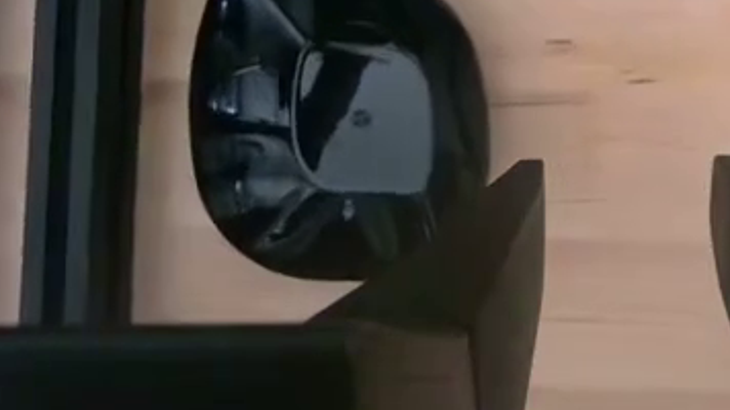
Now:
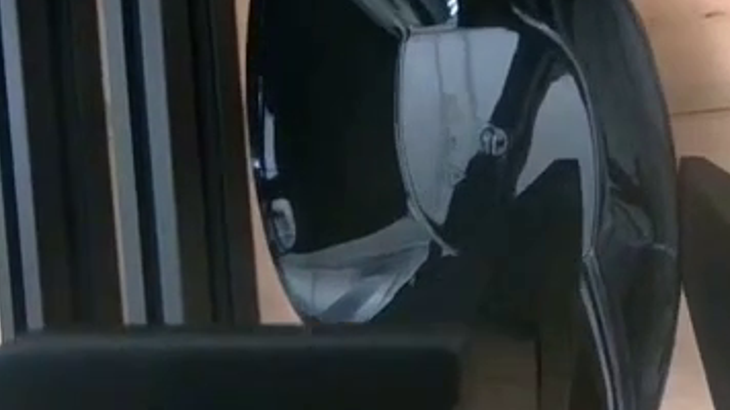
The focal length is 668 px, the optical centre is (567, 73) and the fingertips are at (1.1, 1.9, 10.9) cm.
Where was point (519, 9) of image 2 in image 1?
[394, 41]
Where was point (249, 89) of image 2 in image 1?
[194, 76]
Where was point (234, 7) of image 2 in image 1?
[149, 10]
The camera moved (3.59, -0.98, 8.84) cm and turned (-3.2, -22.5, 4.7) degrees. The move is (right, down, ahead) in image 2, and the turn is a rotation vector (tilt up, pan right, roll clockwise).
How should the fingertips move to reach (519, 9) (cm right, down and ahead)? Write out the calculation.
Match in image 1: (394, 41)
Lens distortion: small
With the camera's turn undone = (394, 41) rotated by (3.2, 22.5, -4.7) degrees = (657, 7)
Shift in x = 657 − 519 = 138 px
Pixels from centre = 657 − 567 = 90 px
Depth = (focal length × move right − pixels from centre × move ahead) ÷ shift = (668 × 3.59 − 90 × 8.84) ÷ 138 = (2398.12 − 795.6) ÷ 138 = 1602.52 ÷ 138 = 11.6 cm
Right of the camera = (x − centre x) × depth ÷ focal length = (519 − 567) × 11.6 ÷ 668 = -0.8 cm
Down from the camera = (y − centre y) × depth ÷ focal length = (9 − 73) × 11.6 ÷ 668 = -1.1 cm
Offset = (right, down, depth) − fingertips = (-0.8, -1.1, 11.6) − (1.1, 1.9, 10.9) = (-1.9, -3.0, 0.7) cm
Would closing now pinch that exact spot? no
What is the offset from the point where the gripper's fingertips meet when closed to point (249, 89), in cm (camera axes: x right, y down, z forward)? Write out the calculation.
Match in image 1: (194, 76)
Lens distortion: small
With the camera's turn undone = (194, 76) rotated by (3.2, 22.5, -4.7) degrees = (488, 57)
Shift in x = 488 − 249 = 239 px
Pixels from centre = 488 − 567 = -79 px
Depth = (focal length × move right − pixels from centre × move ahead) ÷ shift = (668 × 3.59 − (-79) × 8.84) ÷ 239 = (2398.12 − (-698.36)) ÷ 239 = 3096.48 ÷ 239 = 13.0 cm
Right of the camera = (x − centre x) × depth ÷ focal length = (249 − 567) × 13.0 ÷ 668 = -6.2 cm
Down from the camera = (y − centre y) × depth ÷ focal length = (89 − 73) × 13.0 ÷ 668 = 0.3 cm
Offset = (right, down, depth) − fingertips = (-6.2, 0.3, 13.0) − (1.1, 1.9, 10.9) = (-7.3, -1.6, 2.1) cm
Would closing now pinch that exact spot? no
